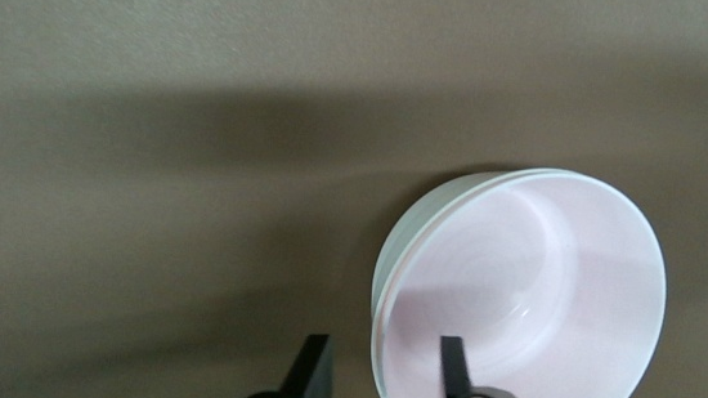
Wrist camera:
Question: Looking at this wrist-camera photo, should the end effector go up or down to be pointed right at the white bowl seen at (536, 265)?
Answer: up

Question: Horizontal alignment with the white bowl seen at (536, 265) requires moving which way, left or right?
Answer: right

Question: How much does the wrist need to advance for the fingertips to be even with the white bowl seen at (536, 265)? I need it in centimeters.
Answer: 5.8 cm

